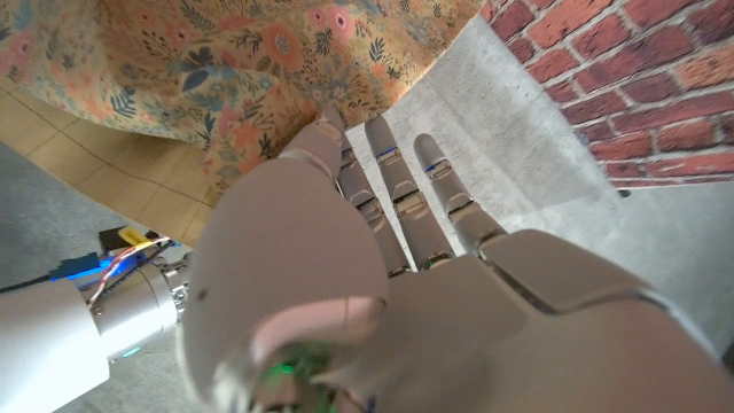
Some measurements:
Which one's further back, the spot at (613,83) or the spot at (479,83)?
the spot at (479,83)
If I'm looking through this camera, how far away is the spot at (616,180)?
approximately 724 mm
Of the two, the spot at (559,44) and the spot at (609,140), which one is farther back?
the spot at (609,140)
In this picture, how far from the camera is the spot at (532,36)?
approximately 590 mm
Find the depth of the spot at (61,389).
approximately 155 mm
